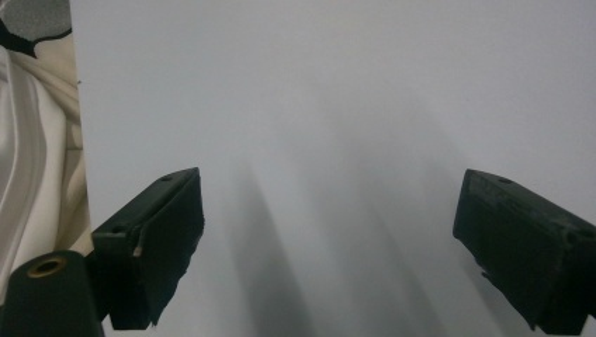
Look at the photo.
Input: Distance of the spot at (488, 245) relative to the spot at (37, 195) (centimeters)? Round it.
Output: approx. 24 centimeters
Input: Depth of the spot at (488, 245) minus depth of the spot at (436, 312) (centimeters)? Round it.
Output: approx. -3 centimeters
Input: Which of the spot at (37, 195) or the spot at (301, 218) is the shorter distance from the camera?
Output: the spot at (301, 218)
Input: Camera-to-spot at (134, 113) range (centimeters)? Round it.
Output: approx. 17 centimeters
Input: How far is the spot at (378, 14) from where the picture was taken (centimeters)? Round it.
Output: approx. 19 centimeters
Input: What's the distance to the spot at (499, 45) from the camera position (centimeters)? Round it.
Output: approx. 17 centimeters
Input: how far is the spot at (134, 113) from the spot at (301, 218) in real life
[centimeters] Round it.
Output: approx. 11 centimeters
